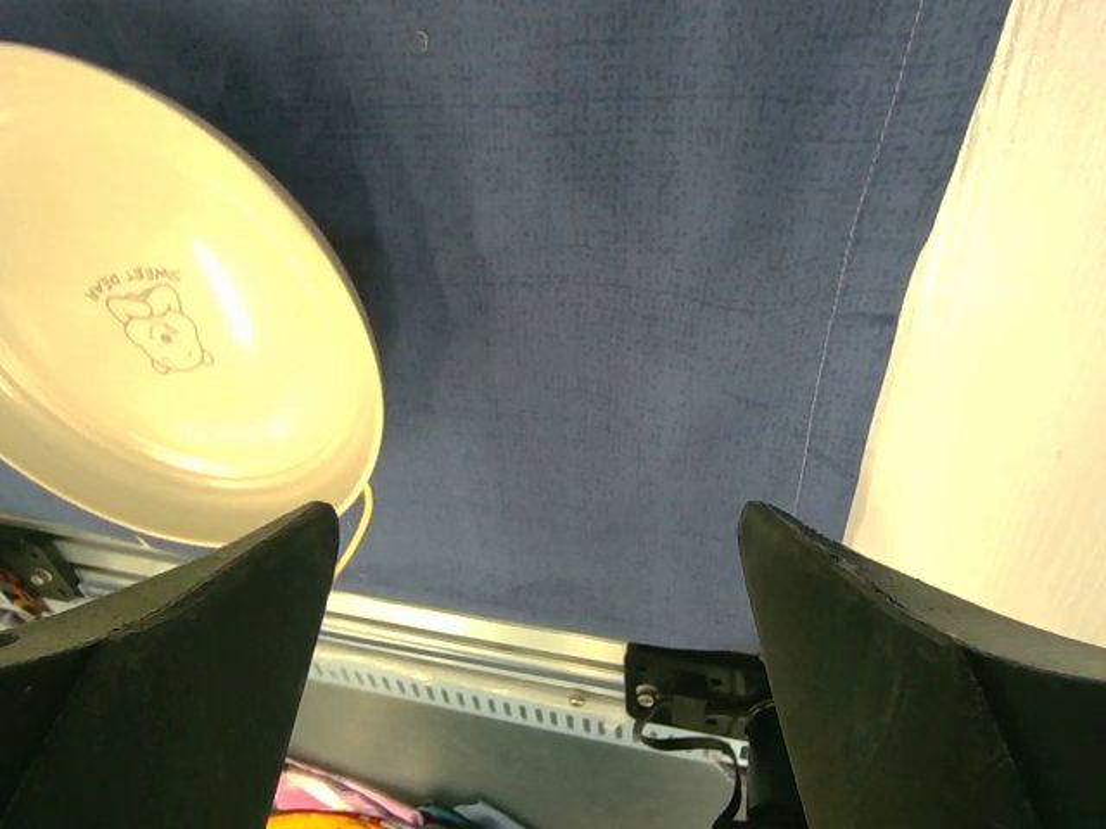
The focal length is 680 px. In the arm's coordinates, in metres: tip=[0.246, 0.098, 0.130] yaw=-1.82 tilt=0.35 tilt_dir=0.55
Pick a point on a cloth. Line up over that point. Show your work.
Cloth: pixel (628, 225)
Where the gripper would land: (622, 291)
Offset right in the image ~ 0.000 m
Offset up in the image ~ 0.025 m
Image right, in the arm's axes = (cos(yaw), sin(yaw)) = (cos(-1.82), sin(-1.82)) = (-0.247, -0.969)
Image up, in the arm's axes = (-sin(yaw), cos(yaw)) = (0.969, -0.247)
Move = offset right * image right + offset up * image up = 0.000 * (-0.247, -0.969) + 0.025 * (0.969, -0.247) = (0.024, -0.006) m
Goal = tip + move = (0.246, 0.098) + (0.024, -0.006) = (0.270, 0.092) m
Length of the move = sqrt(0.024**2 + (-0.006)**2) = 0.025 m
Lined up already (within 0.02 m)? 0.025 >= 0.02, so no
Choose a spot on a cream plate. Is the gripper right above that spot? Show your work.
Cream plate: pixel (190, 372)
Where the gripper would land: (622, 291)
Offset right in the image ~ -0.175 m
Offset up in the image ~ -0.049 m
Image right, in the arm's axes = (cos(yaw), sin(yaw)) = (cos(-1.82), sin(-1.82)) = (-0.247, -0.969)
Image up, in the arm's axes = (-sin(yaw), cos(yaw)) = (0.969, -0.247)
Move = offset right * image right + offset up * image up = -0.175 * (-0.247, -0.969) + (-0.049) * (0.969, -0.247) = (-0.004, 0.182) m
Goal = tip + move = (0.246, 0.098) + (-0.004, 0.182) = (0.242, 0.280) m
Length of the move = sqrt((-0.004)**2 + 0.182**2) = 0.182 m
Lined up (within 0.02 m)? 0.182 >= 0.02, so no
